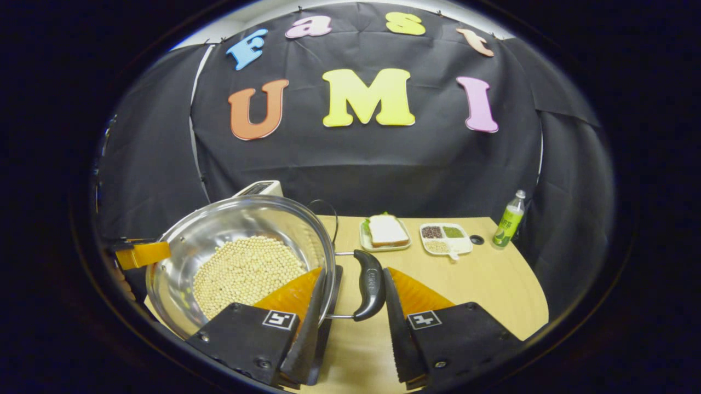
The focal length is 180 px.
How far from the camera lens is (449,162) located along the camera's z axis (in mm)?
647

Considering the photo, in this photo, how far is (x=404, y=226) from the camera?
57.1 centimetres

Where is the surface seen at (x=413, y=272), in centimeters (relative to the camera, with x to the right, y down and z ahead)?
(15.7, 20.6, 39.8)

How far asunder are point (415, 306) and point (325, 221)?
570mm

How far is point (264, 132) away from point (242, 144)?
12.6 cm

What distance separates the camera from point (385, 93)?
0.58m

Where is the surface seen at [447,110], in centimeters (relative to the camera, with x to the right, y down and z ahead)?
(39.4, -42.8, 55.7)

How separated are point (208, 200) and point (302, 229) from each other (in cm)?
83.9

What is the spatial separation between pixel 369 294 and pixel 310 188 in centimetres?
69.7

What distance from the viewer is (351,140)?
671 millimetres

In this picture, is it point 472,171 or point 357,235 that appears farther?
point 472,171

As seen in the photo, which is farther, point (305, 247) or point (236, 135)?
point (236, 135)

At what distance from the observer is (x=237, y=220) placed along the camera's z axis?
23.3 cm

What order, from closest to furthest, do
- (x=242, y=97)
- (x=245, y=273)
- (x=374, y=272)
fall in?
(x=374, y=272)
(x=245, y=273)
(x=242, y=97)

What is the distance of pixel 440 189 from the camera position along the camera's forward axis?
27.73 inches

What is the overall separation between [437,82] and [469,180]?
1.701ft

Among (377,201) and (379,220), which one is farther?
(377,201)

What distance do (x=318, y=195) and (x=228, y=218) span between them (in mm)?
553

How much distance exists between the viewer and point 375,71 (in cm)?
54.0

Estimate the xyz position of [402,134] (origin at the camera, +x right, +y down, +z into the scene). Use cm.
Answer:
(20.3, -30.2, 63.8)

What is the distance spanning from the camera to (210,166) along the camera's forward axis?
652 mm

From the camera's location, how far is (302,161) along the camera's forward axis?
0.71m

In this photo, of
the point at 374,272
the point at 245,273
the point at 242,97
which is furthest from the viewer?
the point at 242,97
